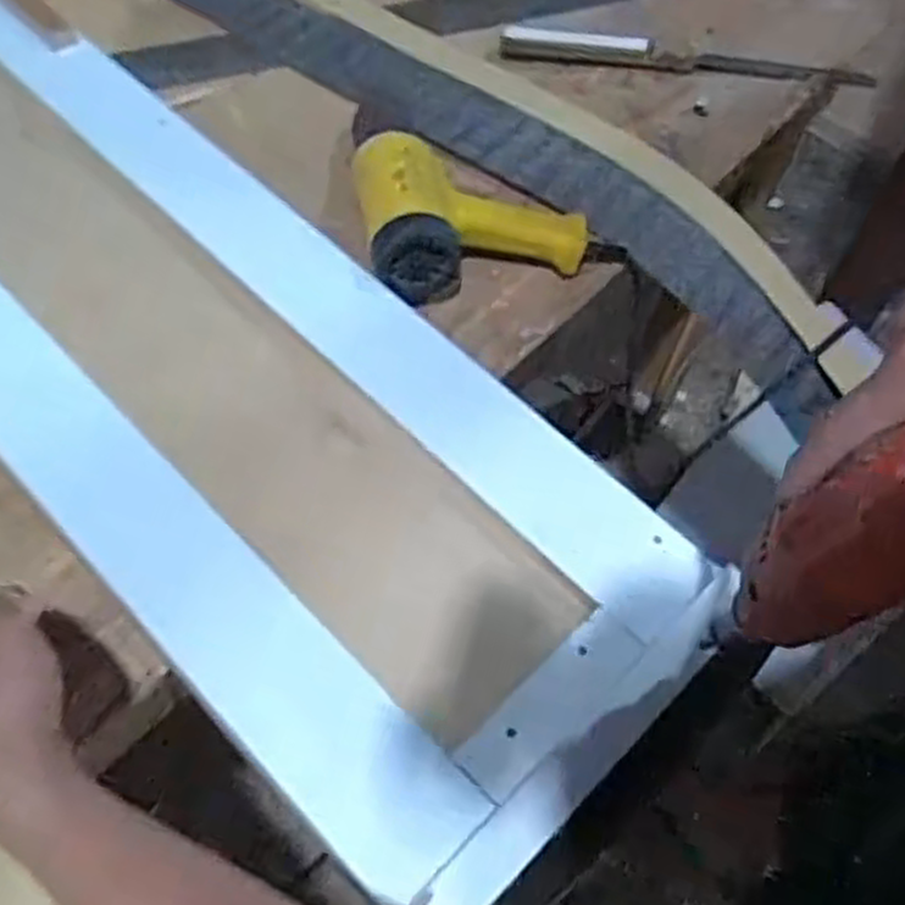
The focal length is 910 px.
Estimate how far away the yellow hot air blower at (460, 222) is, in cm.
76.8
